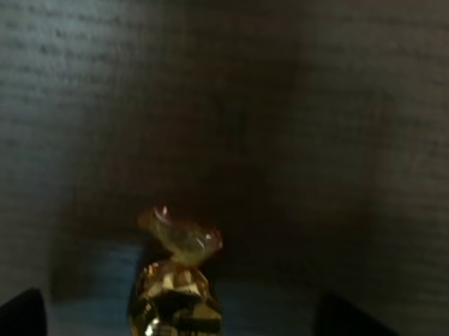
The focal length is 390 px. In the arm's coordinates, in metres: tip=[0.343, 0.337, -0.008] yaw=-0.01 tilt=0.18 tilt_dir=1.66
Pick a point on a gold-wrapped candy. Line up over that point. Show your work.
Gold-wrapped candy: at (176, 311)
Where the gripper would land: (186, 290)
Error right in the image ≈ -0.002 m
Error up in the image ≈ 0.002 m
Image right, in the arm's axes = (cos(yaw), sin(yaw)) = (cos(-0.01), sin(-0.01)) = (1.000, -0.010)
Image up, in the arm's axes = (-sin(yaw), cos(yaw)) = (0.010, 1.000)
Move = error right × image right + error up × image up = -0.002 × (1.000, -0.010) + 0.002 × (0.010, 1.000) = (-0.002, 0.002) m
New position = tip + move = (0.343, 0.337) + (-0.002, 0.002) = (0.341, 0.339) m
Distance to move = √((-0.002)² + 0.002²) = 0.003 m
Lined up already (within 0.02 m)? 0.003 < 0.02, so yes
